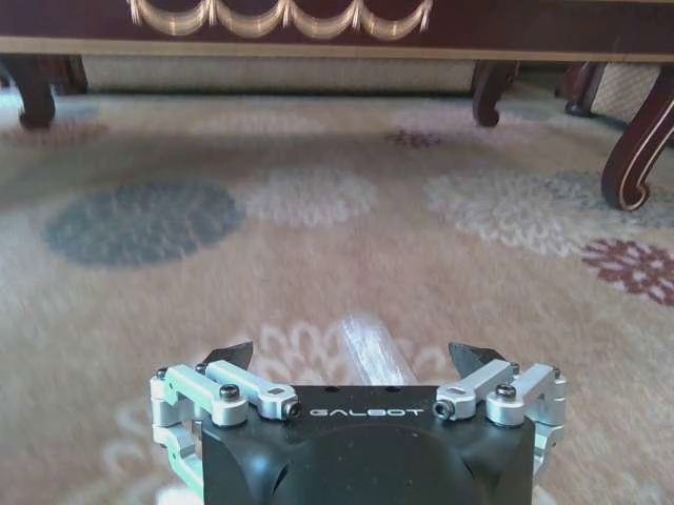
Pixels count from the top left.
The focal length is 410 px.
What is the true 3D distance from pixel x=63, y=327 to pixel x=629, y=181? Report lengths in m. Just about 1.095 meters.
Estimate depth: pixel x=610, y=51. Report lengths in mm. It's roughly 727 millimeters from the lens.
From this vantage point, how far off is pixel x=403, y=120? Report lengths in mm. It's roughly 1530 millimeters from the lens.
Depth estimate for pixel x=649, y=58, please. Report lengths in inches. Pixel x=649, y=58 sits about 29.3 inches away.
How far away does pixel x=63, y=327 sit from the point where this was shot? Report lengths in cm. I'd estimate 55.0 centimeters.
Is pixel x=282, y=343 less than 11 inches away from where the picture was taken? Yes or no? no
